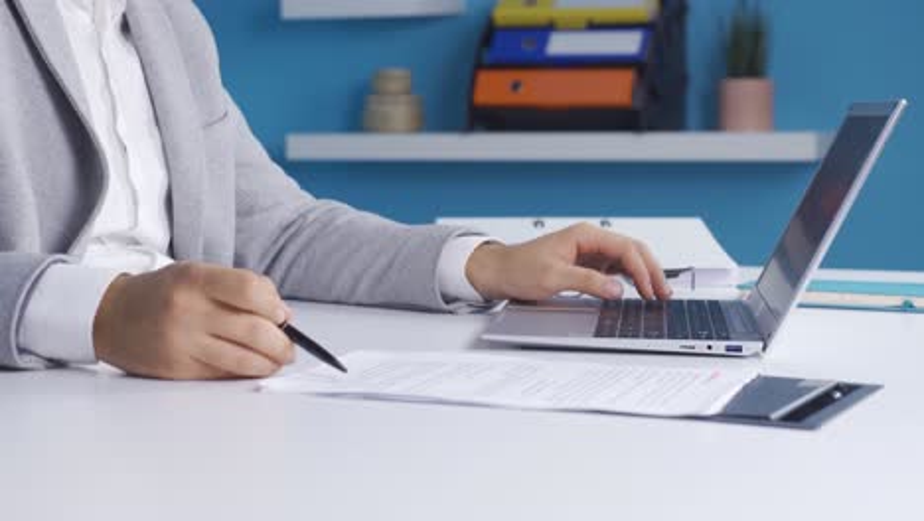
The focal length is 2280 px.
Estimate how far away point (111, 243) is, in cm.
185.5
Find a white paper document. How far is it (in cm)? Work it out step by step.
Location: (522, 383)
Edges: (261, 383), (751, 379)
Size in pixels = sqrt((751 - 261)^2 + (383 - 379)^2) = 490 px
Real size: about 32.2 cm
Depth = focal length * real size / size in pixels = 2280 * 32.2 / 490 = 149.8 cm
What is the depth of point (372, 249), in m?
1.934
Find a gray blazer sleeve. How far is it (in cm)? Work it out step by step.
Location: (328, 241)
Edges: (237, 194), (453, 306)
Size in pixels = sqrt((453 - 237)^2 + (306 - 194)^2) = 243 px
Real size: about 21.0 cm
Depth = focal length * real size / size in pixels = 2280 * 21.0 / 243 = 197.0 cm
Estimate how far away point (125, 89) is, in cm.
191.4
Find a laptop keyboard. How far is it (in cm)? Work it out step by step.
Location: (662, 320)
Edges: (599, 318), (727, 324)
Size in pixels = sqrt((727 - 599)^2 + (324 - 318)^2) = 128 px
Real size: about 9.9 cm
Depth = focal length * real size / size in pixels = 2280 * 9.9 / 128 = 176.3 cm
